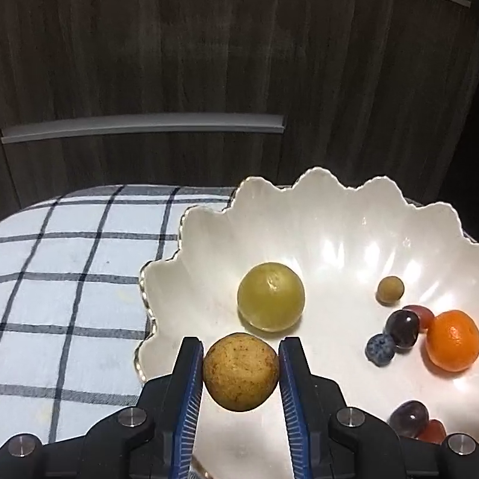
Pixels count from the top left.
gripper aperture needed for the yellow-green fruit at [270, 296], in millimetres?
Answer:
I'd put it at 46mm.
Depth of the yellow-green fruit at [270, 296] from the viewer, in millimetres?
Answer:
Somewhere near 241mm.
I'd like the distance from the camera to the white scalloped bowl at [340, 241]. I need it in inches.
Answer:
It's about 12.3in away.
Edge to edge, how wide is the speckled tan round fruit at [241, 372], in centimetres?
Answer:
Around 2.4cm, I'd say.
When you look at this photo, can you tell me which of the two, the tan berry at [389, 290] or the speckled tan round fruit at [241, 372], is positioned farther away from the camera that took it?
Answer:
The tan berry, by depth.
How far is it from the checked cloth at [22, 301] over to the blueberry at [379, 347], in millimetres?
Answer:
It comes to 278mm.
